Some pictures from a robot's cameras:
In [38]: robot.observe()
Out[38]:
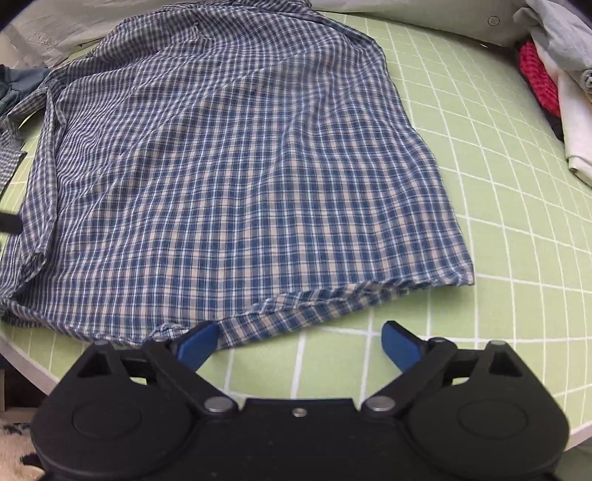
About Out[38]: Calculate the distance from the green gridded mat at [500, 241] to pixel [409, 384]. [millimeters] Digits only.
182
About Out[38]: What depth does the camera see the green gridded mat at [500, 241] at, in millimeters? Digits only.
180
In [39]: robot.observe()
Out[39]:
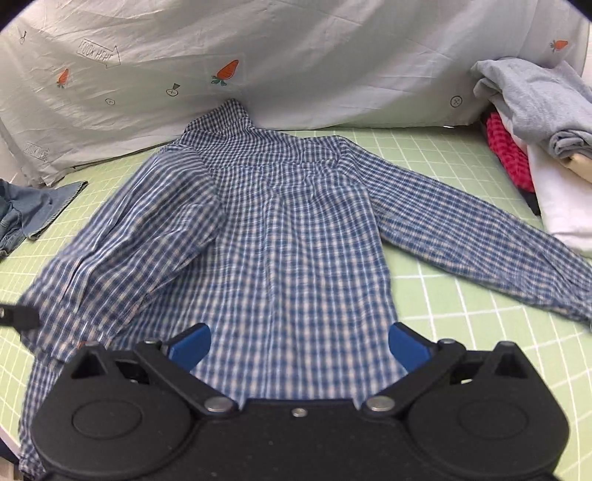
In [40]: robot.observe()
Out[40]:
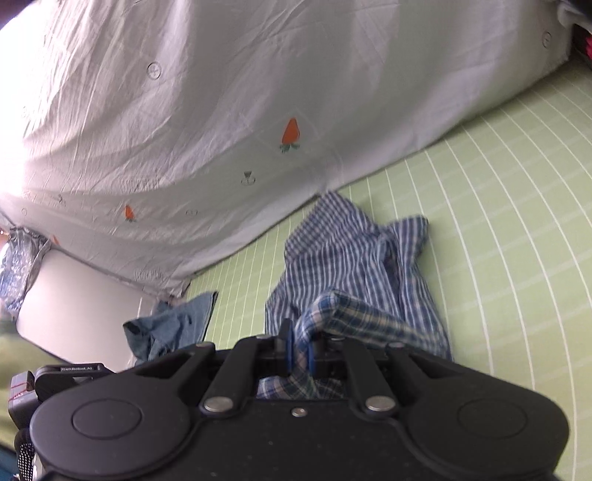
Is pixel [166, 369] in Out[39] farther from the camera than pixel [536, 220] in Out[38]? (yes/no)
no
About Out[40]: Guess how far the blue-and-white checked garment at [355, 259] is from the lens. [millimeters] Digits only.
365
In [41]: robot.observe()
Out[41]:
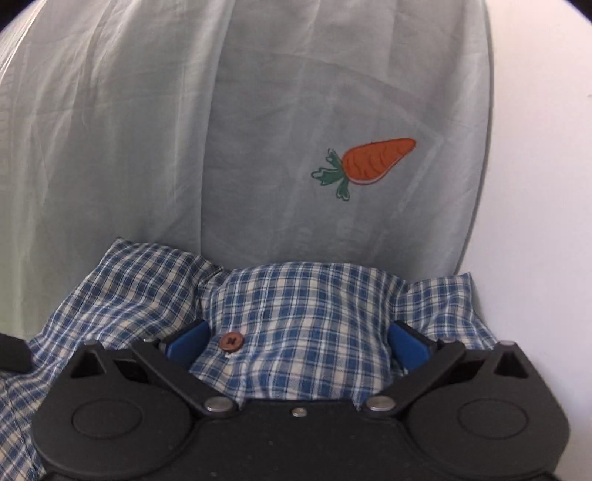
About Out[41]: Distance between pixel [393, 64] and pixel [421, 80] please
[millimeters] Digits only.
45
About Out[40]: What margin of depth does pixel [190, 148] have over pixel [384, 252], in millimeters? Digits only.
101
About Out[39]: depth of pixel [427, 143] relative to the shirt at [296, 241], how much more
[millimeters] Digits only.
151
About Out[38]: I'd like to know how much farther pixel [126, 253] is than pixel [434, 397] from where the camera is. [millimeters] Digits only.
119
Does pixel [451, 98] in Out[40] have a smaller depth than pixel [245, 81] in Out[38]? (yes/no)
no
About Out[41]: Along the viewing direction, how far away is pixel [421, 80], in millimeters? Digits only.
296
